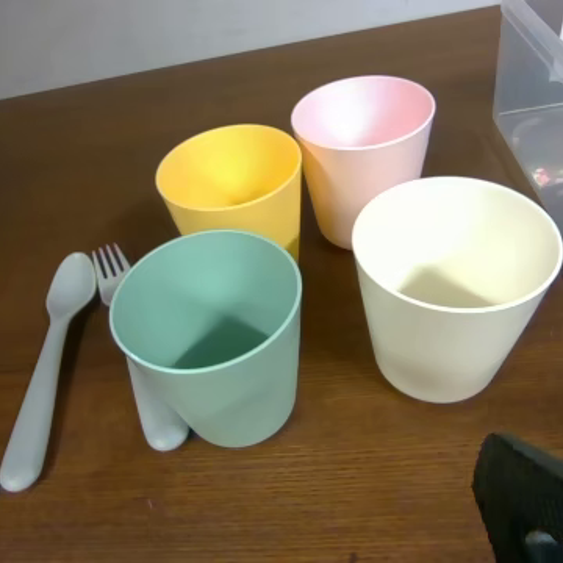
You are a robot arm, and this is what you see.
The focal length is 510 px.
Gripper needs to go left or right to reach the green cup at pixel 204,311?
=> Left.
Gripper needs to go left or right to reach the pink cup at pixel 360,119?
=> Right.
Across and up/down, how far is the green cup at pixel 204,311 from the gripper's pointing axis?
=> Left by 1.7 centimeters, then down by 5.3 centimeters.
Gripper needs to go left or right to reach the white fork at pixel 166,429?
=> Left.
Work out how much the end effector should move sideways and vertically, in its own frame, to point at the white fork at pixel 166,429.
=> Left by 3.6 centimeters, then down by 10.4 centimeters.
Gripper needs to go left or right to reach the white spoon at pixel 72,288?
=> Left.
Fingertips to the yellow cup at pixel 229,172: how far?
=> About 22.8 centimeters.
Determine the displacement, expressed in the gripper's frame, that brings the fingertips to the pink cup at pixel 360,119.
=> Right by 7.4 centimeters, then up by 2.5 centimeters, then forward by 25.4 centimeters.
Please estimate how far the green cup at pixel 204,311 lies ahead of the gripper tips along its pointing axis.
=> About 15.1 centimeters.
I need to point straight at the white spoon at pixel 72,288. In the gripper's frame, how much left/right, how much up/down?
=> Left by 10.9 centimeters, then down by 7.7 centimeters.
